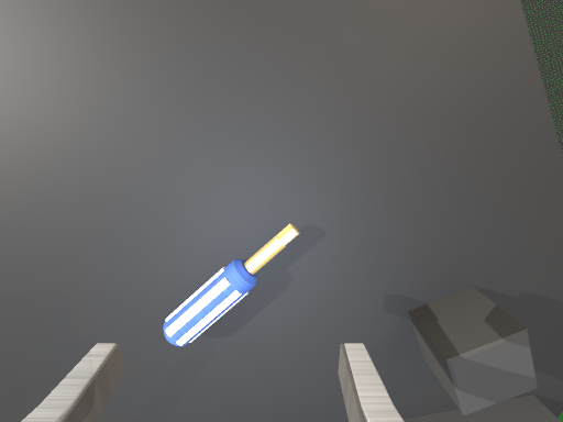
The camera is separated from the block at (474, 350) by 148 millimeters.
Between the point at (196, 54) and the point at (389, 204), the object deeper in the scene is the point at (389, 204).
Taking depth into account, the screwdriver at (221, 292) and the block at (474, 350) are 131 millimeters apart.
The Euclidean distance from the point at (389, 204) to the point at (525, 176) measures 79 millimeters.
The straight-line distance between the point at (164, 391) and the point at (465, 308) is 195 millimeters.
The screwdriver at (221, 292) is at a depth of 155 millimeters.
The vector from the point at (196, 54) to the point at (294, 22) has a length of 48 millimeters.
